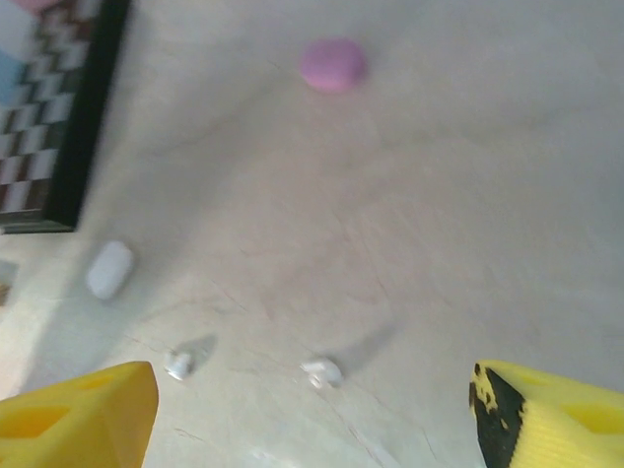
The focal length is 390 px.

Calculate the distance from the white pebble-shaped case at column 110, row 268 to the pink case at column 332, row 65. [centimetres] About 30.0 cm
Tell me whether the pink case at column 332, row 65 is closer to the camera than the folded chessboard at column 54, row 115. Yes
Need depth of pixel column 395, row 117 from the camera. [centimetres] About 31.7 cm
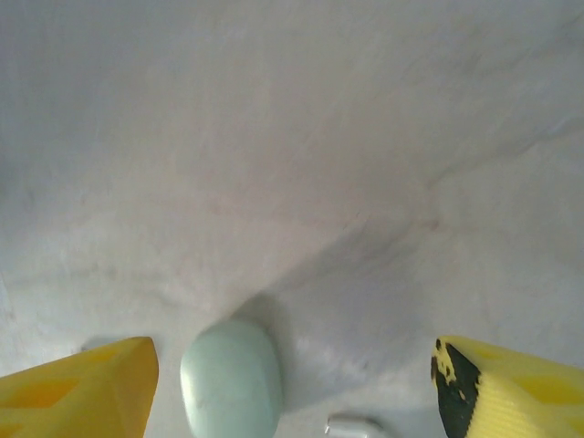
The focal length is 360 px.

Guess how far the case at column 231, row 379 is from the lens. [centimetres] About 14.9 cm
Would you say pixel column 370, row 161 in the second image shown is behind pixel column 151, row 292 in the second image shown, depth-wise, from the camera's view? No
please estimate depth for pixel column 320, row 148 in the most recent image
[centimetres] About 15.4 cm
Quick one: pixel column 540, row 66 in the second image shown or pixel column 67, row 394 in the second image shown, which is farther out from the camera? Pixel column 540, row 66 in the second image shown
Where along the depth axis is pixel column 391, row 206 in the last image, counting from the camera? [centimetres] About 15.0 cm
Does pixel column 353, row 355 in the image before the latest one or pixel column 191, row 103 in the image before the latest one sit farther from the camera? Pixel column 191, row 103 in the image before the latest one
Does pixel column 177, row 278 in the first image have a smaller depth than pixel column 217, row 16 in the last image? No
